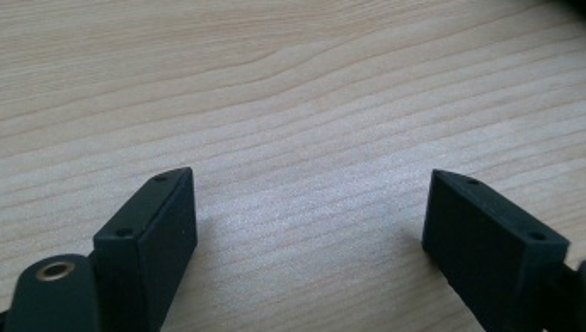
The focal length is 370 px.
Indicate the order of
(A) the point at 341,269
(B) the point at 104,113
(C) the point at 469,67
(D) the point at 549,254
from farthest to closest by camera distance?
1. (C) the point at 469,67
2. (B) the point at 104,113
3. (A) the point at 341,269
4. (D) the point at 549,254

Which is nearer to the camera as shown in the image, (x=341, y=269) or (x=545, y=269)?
(x=545, y=269)

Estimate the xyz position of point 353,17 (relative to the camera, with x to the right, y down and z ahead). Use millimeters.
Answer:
(26, -64, 162)

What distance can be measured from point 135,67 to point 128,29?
0.071 ft

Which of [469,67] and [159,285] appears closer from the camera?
[159,285]

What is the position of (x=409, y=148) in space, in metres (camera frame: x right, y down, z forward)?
(0.041, -0.006, 0.131)

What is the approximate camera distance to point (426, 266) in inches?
4.36

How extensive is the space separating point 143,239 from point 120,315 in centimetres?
1.5

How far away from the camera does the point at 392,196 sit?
12.2 cm

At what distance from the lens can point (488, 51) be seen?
0.157m

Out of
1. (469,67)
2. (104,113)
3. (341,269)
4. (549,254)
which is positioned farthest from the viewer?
(469,67)

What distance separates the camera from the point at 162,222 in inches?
2.85

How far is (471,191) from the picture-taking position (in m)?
0.083

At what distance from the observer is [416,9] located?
16.7cm

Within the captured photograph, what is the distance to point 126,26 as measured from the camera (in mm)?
152

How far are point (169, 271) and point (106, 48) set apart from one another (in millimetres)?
109

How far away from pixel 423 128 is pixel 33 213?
5.24 inches

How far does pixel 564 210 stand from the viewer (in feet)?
0.404

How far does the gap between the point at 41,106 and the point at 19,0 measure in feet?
0.208

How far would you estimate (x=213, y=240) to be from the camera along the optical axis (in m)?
0.110

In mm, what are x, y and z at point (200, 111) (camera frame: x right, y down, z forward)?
(-34, -20, 133)

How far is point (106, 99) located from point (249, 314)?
0.303ft

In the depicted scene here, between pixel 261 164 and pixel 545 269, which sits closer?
pixel 545 269
